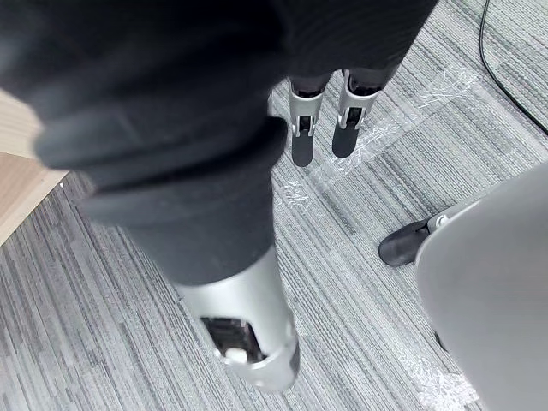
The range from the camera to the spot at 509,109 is 48.0 centimetres.
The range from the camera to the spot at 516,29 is 48.1 centimetres.
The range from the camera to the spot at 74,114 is 6.6 centimetres.
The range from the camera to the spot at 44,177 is 84.6 centimetres.
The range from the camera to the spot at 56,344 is 85.3 centimetres.
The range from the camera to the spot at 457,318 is 16.1 centimetres.
